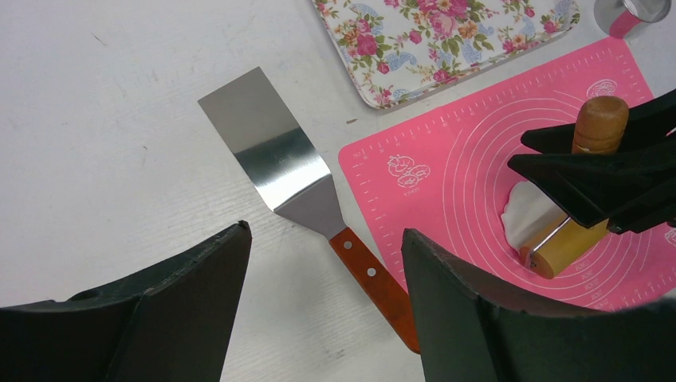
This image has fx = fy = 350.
Input: In a NumPy image array indexed as img[row, col] with row 0 at the top, is the row index of the metal spatula at column 249, row 115 larger than that of the dough at column 531, row 210?
Output: No
Input: Taking x as the pixel column, increasing rightward, which object would argmin over x return: the wooden rolling pin at column 564, row 240 or the metal spatula at column 249, row 115?
Output: The metal spatula
Input: Would the centre of the photo get closer to the dough at column 531, row 210 if the dough at column 531, row 210 were nudged slightly rightward?
Output: No
Input: Consider two statements: the metal spatula at column 249, row 115 is to the right of the dough at column 531, row 210, and the metal spatula at column 249, row 115 is to the left of the dough at column 531, row 210. Which statement fails, the first claim or the second claim?
Output: The first claim
Input: If y counts upward from the bottom of the image, does min(y of the metal spatula at column 249, row 115, y of the dough at column 531, row 210) equal the y of the metal spatula at column 249, row 115?
Output: No
